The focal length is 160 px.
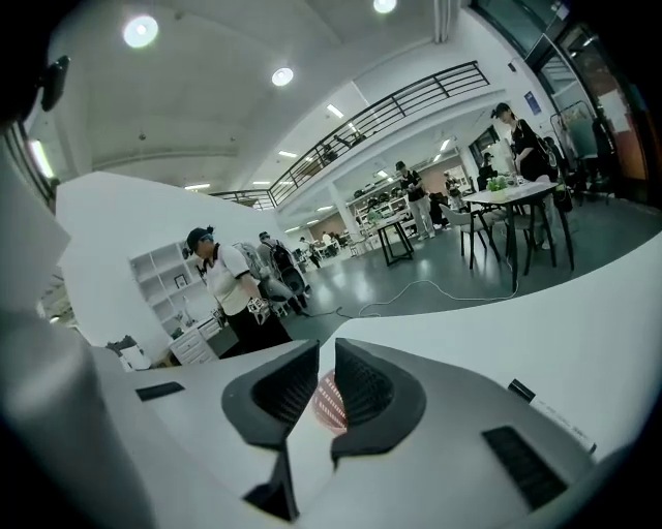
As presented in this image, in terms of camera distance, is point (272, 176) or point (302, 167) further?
point (272, 176)

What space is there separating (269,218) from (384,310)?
10.559 feet

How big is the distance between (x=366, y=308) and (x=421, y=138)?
4.477 metres

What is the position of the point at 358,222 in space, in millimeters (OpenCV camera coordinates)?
(897, -1188, 4591)

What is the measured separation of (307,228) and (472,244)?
5.008 metres

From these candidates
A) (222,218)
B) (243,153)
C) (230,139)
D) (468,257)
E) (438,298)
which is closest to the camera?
(438,298)

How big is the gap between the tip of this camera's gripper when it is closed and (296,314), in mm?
2765

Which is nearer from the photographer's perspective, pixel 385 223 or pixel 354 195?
pixel 385 223

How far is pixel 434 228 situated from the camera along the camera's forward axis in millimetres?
3567

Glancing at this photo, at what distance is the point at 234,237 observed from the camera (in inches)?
104.14

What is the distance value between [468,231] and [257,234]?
3535mm

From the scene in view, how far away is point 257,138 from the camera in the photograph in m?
4.347

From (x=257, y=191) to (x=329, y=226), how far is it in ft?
9.810

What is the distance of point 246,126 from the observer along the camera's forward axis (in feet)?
12.410

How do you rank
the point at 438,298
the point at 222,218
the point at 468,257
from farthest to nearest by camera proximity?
the point at 222,218 → the point at 468,257 → the point at 438,298

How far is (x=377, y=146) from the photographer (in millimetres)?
3361

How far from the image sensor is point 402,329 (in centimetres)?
33.1

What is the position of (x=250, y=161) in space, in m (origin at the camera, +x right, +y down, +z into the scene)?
(-3.054, -3.953, 5.176)

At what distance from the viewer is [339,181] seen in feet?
14.545

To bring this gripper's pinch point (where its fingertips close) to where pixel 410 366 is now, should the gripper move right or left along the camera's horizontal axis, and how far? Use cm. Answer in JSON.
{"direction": "right", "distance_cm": 4.8}

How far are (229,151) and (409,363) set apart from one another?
23.178 feet

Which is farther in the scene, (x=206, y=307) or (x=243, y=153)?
(x=243, y=153)

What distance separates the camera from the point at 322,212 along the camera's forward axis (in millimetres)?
5338

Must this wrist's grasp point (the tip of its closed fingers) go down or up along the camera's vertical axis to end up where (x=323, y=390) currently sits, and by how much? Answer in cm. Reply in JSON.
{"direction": "down", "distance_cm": 11.0}

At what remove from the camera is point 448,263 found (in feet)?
6.044

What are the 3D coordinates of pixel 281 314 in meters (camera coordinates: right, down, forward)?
(-0.893, 1.008, 2.845)

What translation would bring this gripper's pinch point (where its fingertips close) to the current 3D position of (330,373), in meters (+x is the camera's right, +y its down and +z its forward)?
(0.010, 0.097, 0.078)
